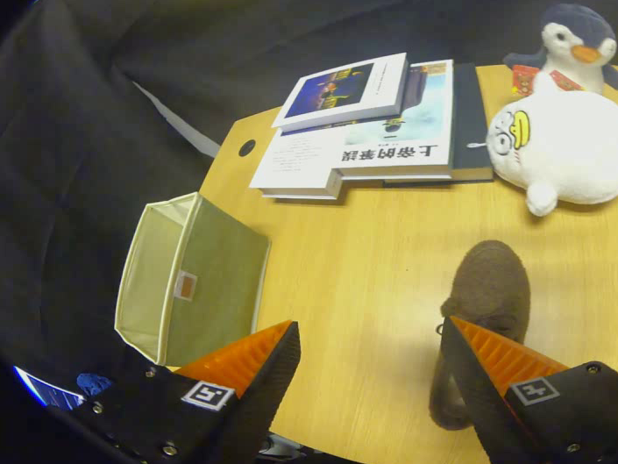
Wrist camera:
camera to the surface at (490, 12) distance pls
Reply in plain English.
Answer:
It's roughly 29.1 centimeters from the lens.
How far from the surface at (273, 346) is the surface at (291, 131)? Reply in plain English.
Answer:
approx 46.8 centimeters
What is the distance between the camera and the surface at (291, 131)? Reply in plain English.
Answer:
The depth is 50.5 centimeters.
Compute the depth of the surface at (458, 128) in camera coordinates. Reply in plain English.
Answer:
I'd say 34.0 centimeters.
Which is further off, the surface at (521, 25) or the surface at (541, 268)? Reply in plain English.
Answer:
The surface at (521, 25) is more distant.
